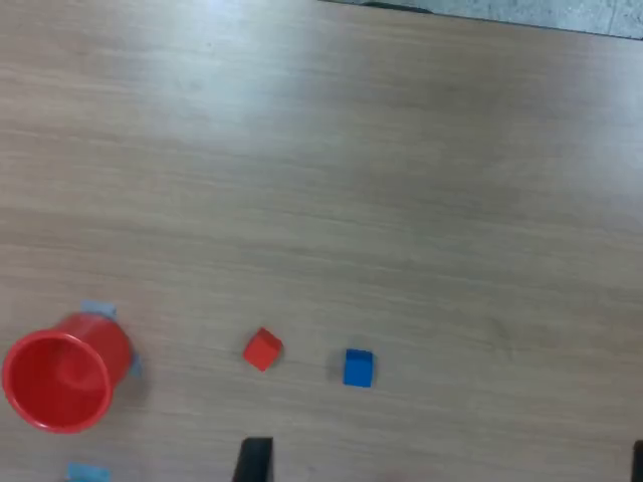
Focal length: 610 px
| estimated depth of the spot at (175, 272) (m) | 0.575 |
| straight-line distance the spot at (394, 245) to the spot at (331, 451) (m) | 0.217 |
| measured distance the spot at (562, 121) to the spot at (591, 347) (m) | 0.211 |
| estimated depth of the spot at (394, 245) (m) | 0.560 |
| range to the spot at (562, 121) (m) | 0.529 |
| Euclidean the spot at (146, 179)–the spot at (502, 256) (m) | 0.330 |
